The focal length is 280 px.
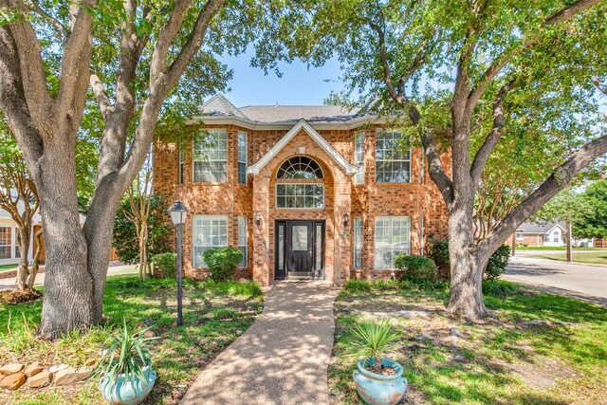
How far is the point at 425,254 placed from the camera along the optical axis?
11.3 meters

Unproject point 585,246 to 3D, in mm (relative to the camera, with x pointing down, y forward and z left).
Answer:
(7481, 47281, -48381)

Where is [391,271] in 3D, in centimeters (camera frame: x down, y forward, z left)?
(279, 1109, -353)

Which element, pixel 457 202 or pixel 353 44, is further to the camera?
pixel 353 44

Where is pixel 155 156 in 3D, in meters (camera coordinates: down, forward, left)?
(-1.98, 11.74, 6.32)

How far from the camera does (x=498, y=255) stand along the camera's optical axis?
421 inches

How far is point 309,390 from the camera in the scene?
397cm

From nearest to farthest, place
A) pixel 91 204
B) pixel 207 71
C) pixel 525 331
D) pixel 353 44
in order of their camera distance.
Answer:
pixel 91 204, pixel 525 331, pixel 353 44, pixel 207 71

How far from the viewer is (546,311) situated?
768 cm

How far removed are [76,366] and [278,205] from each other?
8.16 meters

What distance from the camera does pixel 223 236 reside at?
37.2ft

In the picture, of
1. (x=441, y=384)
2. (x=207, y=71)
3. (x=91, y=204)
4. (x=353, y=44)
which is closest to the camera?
(x=441, y=384)

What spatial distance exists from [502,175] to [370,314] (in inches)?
273

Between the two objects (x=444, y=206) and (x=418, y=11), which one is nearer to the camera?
(x=418, y=11)

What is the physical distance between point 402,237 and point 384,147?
3.73m

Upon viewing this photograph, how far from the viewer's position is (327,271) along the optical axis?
11.3 m

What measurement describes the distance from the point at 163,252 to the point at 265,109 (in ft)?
26.9

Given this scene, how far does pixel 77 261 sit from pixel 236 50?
7688mm

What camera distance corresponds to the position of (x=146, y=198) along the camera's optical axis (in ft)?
35.7

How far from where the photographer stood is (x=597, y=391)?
4121 mm

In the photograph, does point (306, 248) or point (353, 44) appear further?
point (306, 248)

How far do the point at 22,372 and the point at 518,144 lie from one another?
10171 mm

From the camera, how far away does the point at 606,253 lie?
27734 mm
